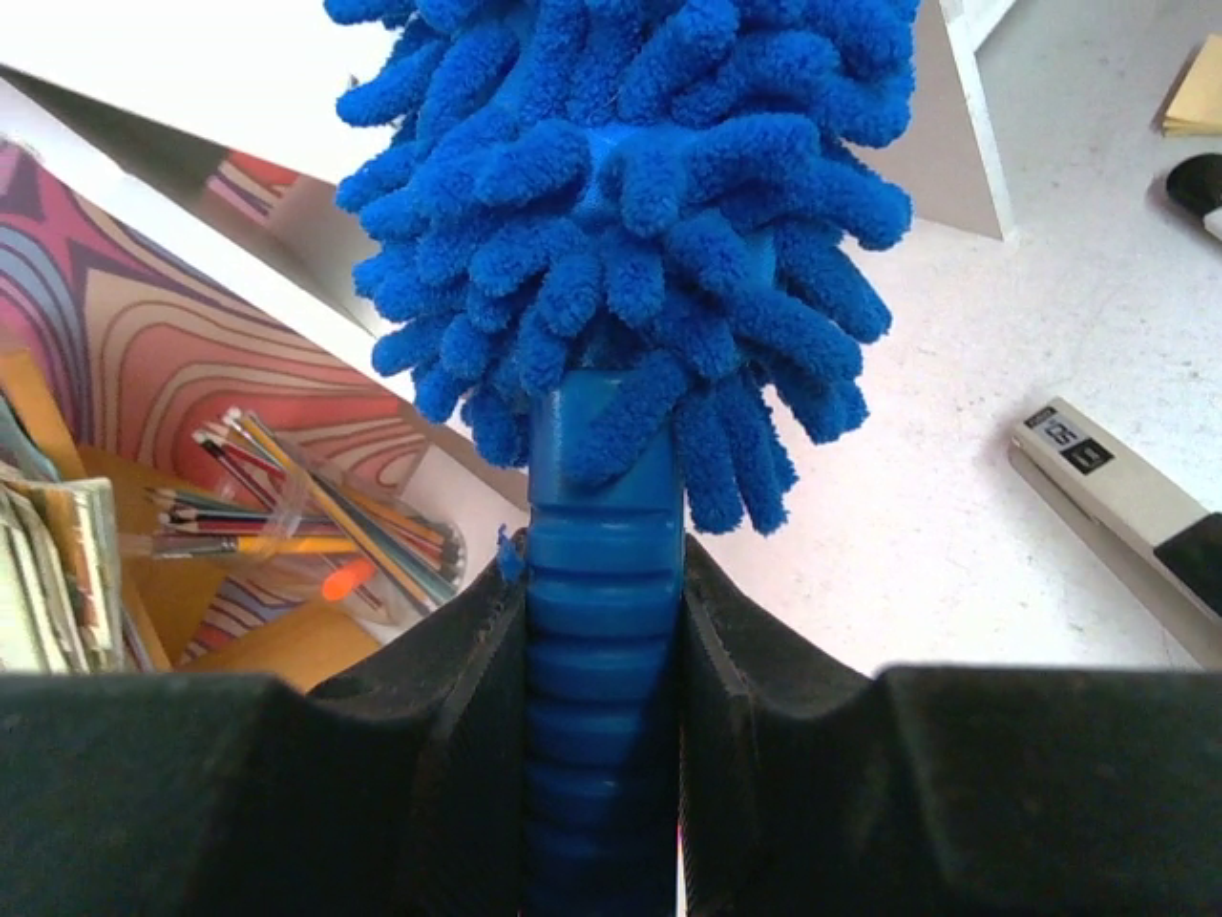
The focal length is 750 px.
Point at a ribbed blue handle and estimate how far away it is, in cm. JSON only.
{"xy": [604, 549], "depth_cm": 10.9}
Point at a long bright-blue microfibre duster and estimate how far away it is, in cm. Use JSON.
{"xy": [613, 199], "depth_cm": 9.8}
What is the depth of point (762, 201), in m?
0.099
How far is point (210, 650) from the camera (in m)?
0.546
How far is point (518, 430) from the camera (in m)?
0.123
